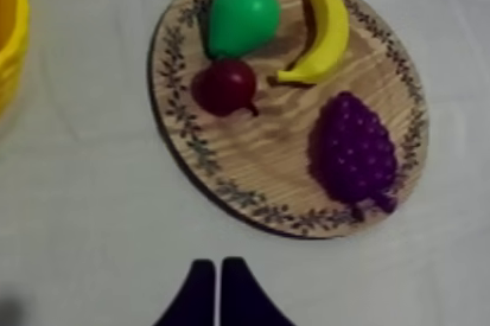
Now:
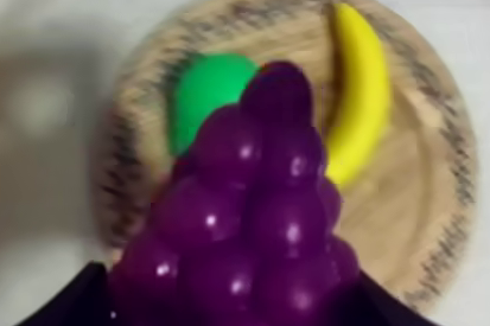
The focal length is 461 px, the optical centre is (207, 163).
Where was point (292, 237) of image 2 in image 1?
moved
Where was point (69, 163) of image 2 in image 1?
[129, 57]
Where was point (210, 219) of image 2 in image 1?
moved
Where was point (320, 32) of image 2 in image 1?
out of view
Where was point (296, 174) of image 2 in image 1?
moved
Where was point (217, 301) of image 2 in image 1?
moved
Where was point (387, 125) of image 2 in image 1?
[350, 49]
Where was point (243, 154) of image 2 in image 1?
moved
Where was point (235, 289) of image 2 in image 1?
moved
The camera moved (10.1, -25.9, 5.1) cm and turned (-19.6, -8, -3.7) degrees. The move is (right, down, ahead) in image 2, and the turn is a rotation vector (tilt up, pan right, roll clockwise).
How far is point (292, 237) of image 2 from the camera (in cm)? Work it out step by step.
In image 1: it moved, so can't triangulate
Depth ≈ 10.2 cm
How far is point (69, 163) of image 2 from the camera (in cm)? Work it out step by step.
In image 1: (129, 57)
Lens distortion: small
With the camera's turn undone = (129, 57) rotated by (19.6, 8, 3.7) degrees = (201, -132)
Shift in y = -132 - 163 = -295 px
Pixels from centre = -132 - 163 = -295 px
Depth = (focal length × move down - pixels from centre × move ahead) / shift = (461 × (-25.9) - (-295) × 5.1) / (-295) = (-11939.9 - (-1504.5)) / (-295) = -10435.4 / (-295) = 35.4 cm
